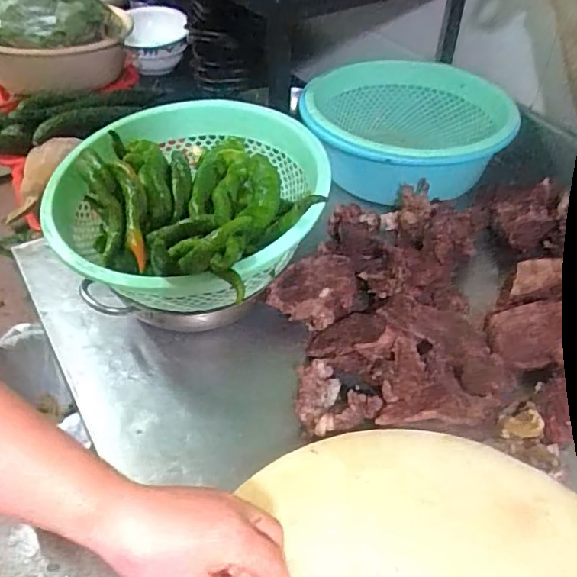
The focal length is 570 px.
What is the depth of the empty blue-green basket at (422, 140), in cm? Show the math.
Endpoints: (299, 117), (520, 117)
True size: about 37.4 cm
Apparent size = 520 - 299 = 221 px
Distance from the camera = focal length * true size / apparent size = 570 * 37.4 / 221 = 96.5 cm
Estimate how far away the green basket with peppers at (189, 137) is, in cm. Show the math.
Endpoints: (40, 205), (324, 205)
True size: about 33.3 cm
Apparent size = 324 - 40 = 284 px
Distance from the camera = focal length * true size / apparent size = 570 * 33.3 / 284 = 66.8 cm
